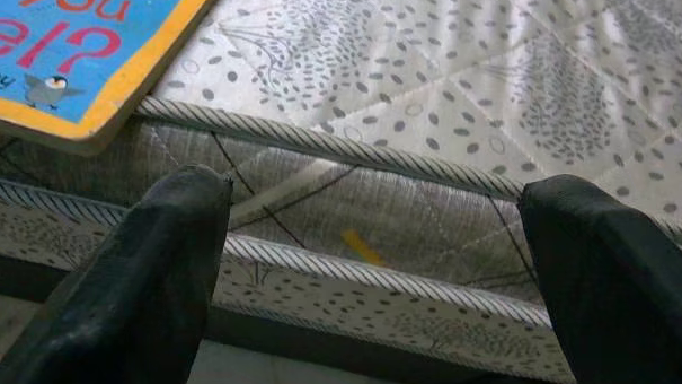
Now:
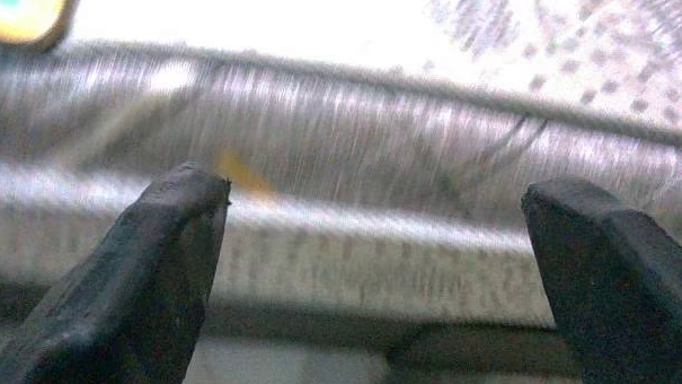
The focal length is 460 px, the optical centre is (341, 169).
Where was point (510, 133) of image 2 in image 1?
hidden
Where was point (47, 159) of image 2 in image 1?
hidden
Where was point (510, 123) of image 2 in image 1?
hidden
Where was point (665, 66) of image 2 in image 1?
out of view
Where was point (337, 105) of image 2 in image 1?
[449, 197]
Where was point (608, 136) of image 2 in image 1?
hidden
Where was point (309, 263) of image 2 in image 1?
[398, 314]
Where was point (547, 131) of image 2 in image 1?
hidden
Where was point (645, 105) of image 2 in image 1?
out of view
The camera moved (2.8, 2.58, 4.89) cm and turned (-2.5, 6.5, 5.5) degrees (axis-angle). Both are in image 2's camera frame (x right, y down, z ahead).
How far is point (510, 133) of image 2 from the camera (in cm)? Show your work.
Match in image 1: hidden, so can't triangulate
Estimated depth ≈ 19.2 cm
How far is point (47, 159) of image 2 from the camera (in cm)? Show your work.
Match in image 1: hidden, so can't triangulate
Estimated depth ≈ 18.4 cm
